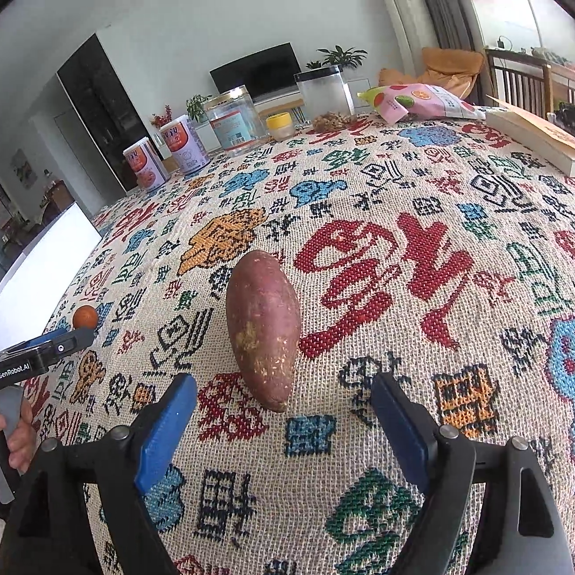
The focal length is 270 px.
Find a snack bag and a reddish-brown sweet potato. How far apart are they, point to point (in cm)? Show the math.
Snack bag: pixel (415, 102), depth ~ 30.4 cm
Reddish-brown sweet potato: pixel (264, 325), depth ~ 12.8 cm
Offset in the image plane ~ 39.5 cm
Depth offset = 30.4 - 12.8 = 17.6 cm
Distance = sqrt(offset in the image plane**2 + depth offset**2) = sqrt(39.5**2 + 17.6**2) = 43.2 cm
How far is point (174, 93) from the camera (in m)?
2.196
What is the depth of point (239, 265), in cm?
15.6
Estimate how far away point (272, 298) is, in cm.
13.6
